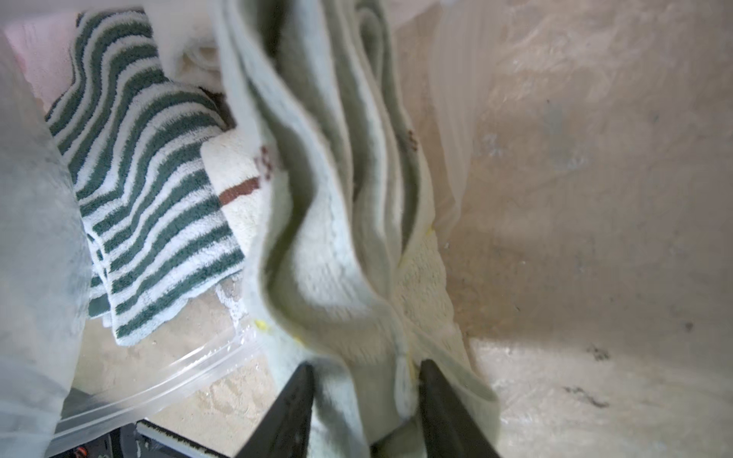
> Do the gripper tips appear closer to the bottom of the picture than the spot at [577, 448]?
no
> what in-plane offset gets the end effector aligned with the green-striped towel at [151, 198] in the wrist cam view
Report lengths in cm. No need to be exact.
13 cm left; 4 cm up
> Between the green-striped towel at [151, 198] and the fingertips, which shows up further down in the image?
the fingertips
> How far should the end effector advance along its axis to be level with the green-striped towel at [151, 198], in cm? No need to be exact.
8 cm
